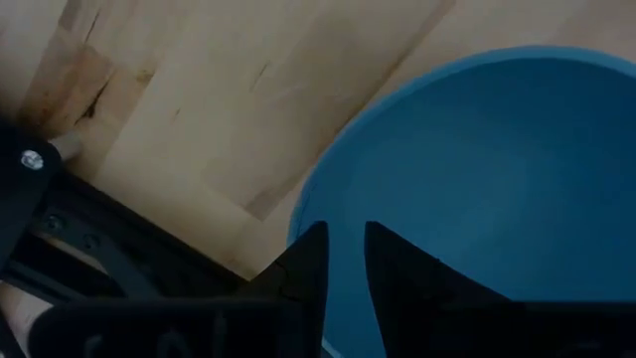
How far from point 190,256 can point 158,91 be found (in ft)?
0.310

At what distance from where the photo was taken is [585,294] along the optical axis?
16.9 cm

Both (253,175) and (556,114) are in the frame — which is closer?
(556,114)

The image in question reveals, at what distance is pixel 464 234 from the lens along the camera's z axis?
0.615 feet

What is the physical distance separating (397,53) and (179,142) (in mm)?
122

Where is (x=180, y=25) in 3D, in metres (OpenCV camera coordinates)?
(-0.065, -0.073, 0.149)

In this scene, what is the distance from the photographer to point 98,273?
0.198m

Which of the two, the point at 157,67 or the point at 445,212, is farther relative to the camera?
the point at 445,212

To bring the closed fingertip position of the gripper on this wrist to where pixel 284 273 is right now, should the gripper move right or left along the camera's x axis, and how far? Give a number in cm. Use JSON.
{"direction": "left", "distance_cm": 1.8}

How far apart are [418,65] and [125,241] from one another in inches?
6.91

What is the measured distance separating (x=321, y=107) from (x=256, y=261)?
10.5cm

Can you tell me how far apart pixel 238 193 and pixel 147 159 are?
0.170ft

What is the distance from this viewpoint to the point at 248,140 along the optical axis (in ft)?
0.566

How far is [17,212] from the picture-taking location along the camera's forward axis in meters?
0.157

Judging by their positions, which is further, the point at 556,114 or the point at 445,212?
the point at 445,212

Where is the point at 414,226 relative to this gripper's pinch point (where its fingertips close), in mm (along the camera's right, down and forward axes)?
(44, 6, 74)

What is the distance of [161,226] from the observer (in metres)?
0.193

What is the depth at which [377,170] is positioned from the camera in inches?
6.45

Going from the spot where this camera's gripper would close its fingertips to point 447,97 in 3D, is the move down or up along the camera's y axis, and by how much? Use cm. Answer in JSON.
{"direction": "up", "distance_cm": 5.7}

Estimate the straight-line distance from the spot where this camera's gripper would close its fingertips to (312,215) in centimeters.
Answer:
5.2

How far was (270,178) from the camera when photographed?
0.182m

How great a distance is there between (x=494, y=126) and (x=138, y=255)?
192 millimetres

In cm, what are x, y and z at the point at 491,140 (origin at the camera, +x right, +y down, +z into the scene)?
(8.6, -2.1, 16.0)

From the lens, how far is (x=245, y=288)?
6.2cm

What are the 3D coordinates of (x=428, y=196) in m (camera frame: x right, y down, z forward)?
(0.060, 0.008, 0.177)
